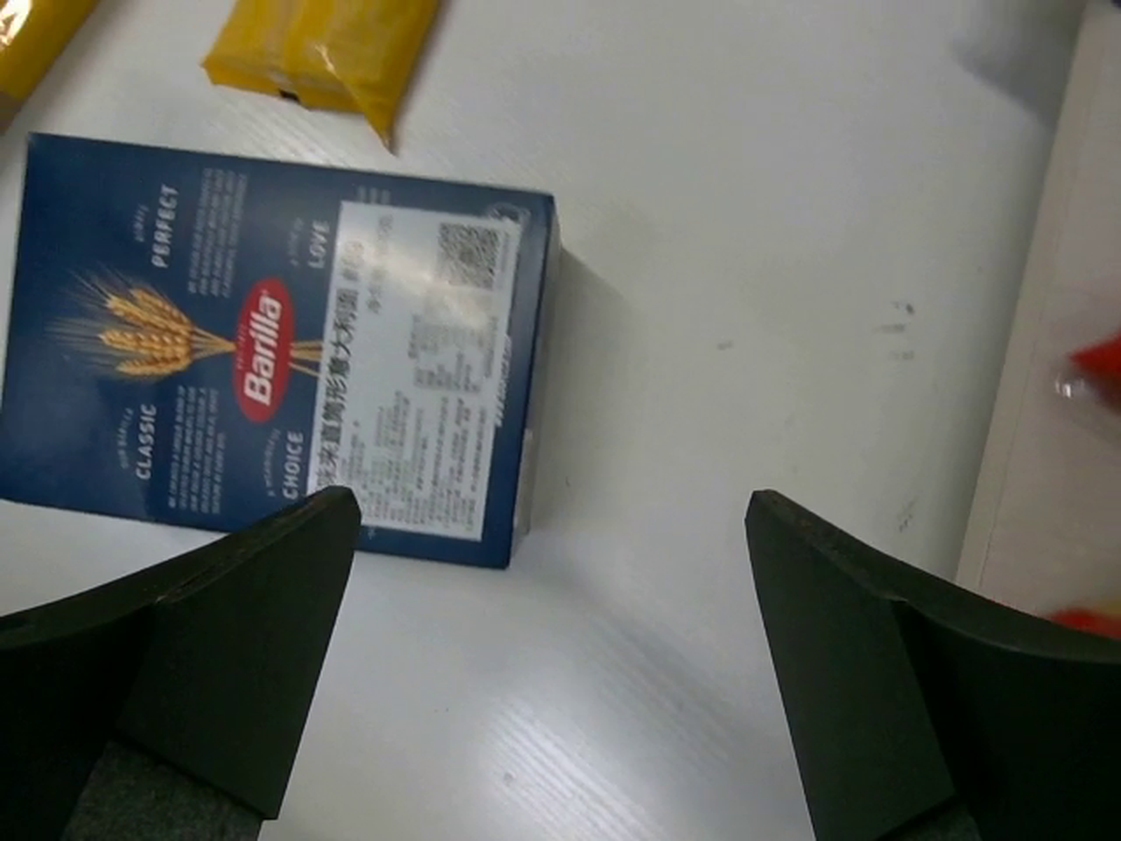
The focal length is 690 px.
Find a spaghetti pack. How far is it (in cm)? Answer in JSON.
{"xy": [242, 333], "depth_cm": 24.8}
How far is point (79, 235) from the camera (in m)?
0.248
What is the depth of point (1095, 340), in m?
0.257
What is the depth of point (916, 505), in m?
0.324
